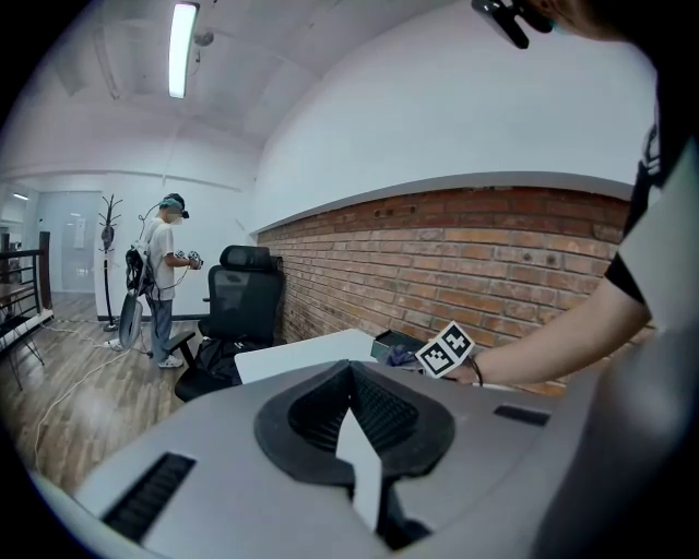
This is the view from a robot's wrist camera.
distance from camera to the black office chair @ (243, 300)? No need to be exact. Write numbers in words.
ninety-six centimetres
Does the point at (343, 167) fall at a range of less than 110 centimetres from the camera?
yes
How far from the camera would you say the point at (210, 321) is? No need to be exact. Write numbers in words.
eighty-seven centimetres
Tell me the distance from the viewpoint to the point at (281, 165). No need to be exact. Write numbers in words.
one hundred fifty-one centimetres
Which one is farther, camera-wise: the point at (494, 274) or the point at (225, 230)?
the point at (225, 230)
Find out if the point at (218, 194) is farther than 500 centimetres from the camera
no
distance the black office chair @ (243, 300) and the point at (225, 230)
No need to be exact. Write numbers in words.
two hundred centimetres
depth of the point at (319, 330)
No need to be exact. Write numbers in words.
one hundred fifteen centimetres
